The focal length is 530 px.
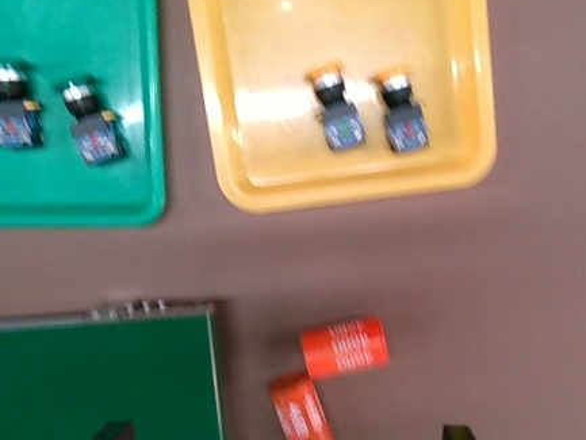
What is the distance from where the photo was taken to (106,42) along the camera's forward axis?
51.1 centimetres

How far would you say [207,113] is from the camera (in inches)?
19.39

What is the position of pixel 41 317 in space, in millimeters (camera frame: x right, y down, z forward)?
(-254, 99, 541)

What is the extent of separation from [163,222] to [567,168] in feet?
1.347

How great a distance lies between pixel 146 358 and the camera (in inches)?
18.66

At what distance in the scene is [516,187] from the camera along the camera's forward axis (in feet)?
1.701

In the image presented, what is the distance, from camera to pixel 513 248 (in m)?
0.525

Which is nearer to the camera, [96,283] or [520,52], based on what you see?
[520,52]

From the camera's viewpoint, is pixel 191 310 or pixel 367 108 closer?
pixel 191 310

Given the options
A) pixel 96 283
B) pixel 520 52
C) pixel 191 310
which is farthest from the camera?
pixel 96 283

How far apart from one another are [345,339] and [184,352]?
153 mm

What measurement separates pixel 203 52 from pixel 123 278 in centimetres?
23.4

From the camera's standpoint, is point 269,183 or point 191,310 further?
point 269,183

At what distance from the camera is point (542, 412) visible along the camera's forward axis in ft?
1.787

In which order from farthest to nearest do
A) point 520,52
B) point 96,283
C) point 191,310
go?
point 96,283
point 520,52
point 191,310

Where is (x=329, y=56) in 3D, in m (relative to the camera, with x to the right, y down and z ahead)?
(0.036, -0.156, 0.508)

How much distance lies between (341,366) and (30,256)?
32.8cm

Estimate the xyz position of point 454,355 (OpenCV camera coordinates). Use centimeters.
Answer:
(17.1, 14.4, 54.0)

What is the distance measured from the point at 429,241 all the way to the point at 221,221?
8.32 inches

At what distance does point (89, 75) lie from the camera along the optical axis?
0.515 m

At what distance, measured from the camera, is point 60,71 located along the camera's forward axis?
51.5 centimetres

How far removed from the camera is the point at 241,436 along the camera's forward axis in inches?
21.83

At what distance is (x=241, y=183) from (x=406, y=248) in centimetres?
17.8
